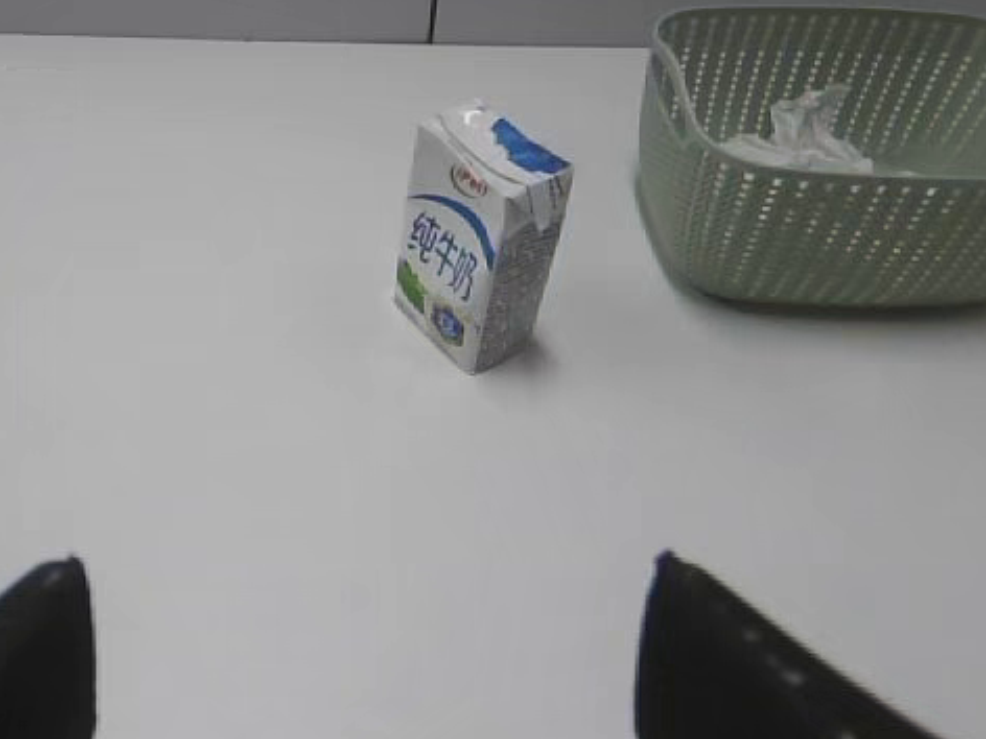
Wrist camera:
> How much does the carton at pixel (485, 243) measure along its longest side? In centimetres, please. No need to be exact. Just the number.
12
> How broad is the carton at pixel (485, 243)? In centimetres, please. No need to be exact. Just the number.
7
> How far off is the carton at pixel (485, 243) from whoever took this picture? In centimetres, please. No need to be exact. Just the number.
44
